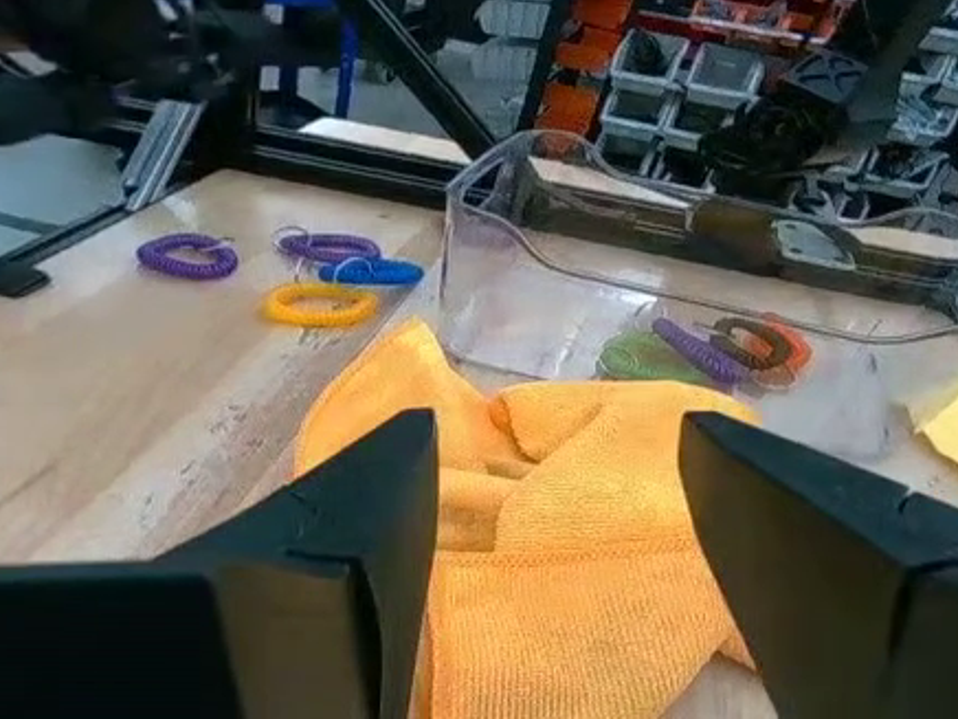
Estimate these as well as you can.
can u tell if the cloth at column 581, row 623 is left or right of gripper right
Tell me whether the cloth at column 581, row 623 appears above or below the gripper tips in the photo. below
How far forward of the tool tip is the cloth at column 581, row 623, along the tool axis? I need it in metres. 0.091 m
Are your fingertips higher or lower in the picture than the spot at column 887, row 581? higher
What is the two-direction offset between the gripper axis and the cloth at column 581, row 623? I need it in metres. right 0.024 m, down 0.121 m
